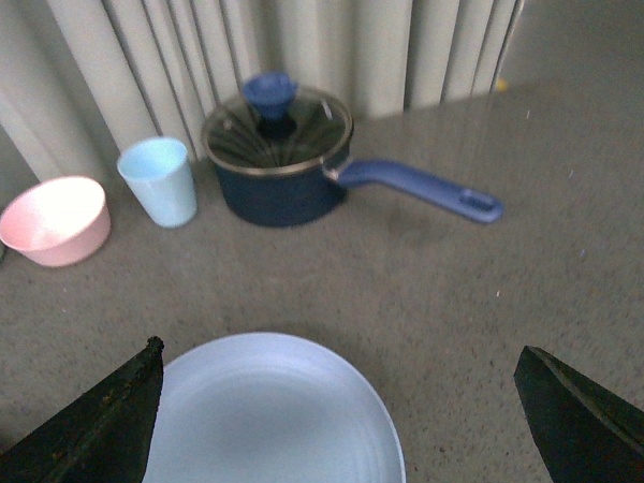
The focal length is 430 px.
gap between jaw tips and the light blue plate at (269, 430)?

Estimated at 26.1cm.

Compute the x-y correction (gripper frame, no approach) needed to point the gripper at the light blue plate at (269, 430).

You'd move 3.3cm to the left and 21.3cm down.

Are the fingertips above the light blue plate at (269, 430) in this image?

Yes.

